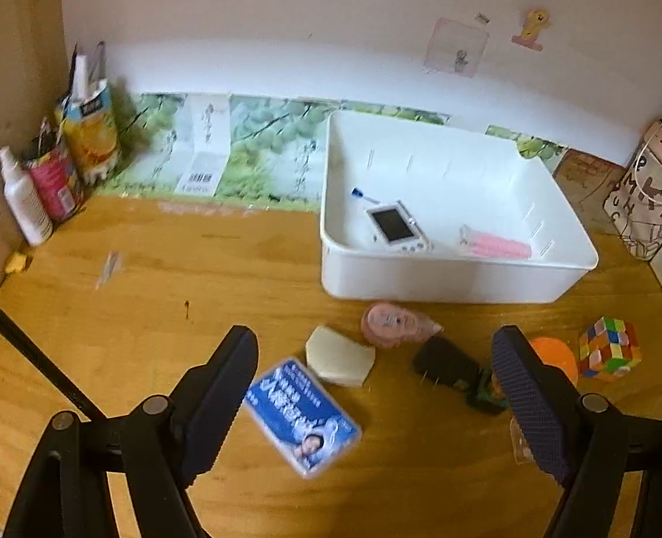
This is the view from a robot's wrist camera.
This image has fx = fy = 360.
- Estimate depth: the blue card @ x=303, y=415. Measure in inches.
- 9.9 inches
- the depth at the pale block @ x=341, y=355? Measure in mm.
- 296 millimetres
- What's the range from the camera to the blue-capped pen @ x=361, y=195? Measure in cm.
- 45.3 centimetres
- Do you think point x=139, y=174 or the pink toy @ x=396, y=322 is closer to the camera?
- The pink toy @ x=396, y=322
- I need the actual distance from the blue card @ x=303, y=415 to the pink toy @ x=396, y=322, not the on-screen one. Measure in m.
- 0.128 metres
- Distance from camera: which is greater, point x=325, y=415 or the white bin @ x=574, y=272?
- The white bin @ x=574, y=272
